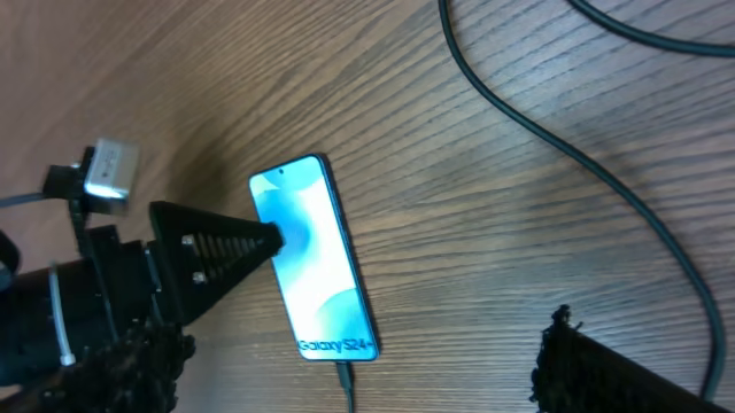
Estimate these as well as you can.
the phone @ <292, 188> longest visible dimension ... 6.2 in
